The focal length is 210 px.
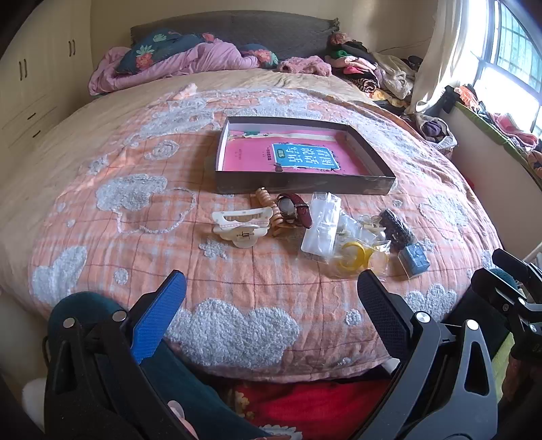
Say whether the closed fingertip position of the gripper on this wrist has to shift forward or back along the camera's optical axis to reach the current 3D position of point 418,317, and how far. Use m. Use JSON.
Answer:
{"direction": "back", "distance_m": 0.069}

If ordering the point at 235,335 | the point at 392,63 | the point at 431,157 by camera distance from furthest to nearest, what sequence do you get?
1. the point at 392,63
2. the point at 431,157
3. the point at 235,335

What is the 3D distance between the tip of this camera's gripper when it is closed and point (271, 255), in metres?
0.12

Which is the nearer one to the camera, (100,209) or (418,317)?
(418,317)

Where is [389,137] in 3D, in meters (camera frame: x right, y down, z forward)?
(0.383, -0.252, 0.557)

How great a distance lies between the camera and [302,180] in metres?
0.30

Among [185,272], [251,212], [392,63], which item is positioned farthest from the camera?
[392,63]

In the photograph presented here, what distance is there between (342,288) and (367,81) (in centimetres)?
175.9

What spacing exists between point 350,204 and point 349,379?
0.30 m

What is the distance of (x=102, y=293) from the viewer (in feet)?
0.60

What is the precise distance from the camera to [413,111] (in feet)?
4.28

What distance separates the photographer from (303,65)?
126.6 centimetres

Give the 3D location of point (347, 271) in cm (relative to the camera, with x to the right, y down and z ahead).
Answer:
(9.3, 6.7, 23.4)

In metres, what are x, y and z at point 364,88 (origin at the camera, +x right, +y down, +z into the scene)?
(0.770, -1.038, 1.346)

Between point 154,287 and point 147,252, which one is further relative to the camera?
point 147,252

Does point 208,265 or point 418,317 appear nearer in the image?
point 418,317

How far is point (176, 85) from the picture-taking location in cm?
89.7

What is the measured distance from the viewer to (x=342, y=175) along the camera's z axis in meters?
0.30

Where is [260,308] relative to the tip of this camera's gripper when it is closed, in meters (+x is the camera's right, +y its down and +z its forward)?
(-0.010, 0.064, 0.077)

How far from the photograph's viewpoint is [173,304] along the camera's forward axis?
9.1 cm

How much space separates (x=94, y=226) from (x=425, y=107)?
2130 millimetres

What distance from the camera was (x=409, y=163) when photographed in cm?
43.6

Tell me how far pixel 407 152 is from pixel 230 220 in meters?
0.55

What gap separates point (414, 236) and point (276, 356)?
251 mm

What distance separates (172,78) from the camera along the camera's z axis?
1.10 metres

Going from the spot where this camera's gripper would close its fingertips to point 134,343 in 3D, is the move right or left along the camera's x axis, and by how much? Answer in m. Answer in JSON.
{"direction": "left", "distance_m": 0.049}

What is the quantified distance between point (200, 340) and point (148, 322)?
15.6cm
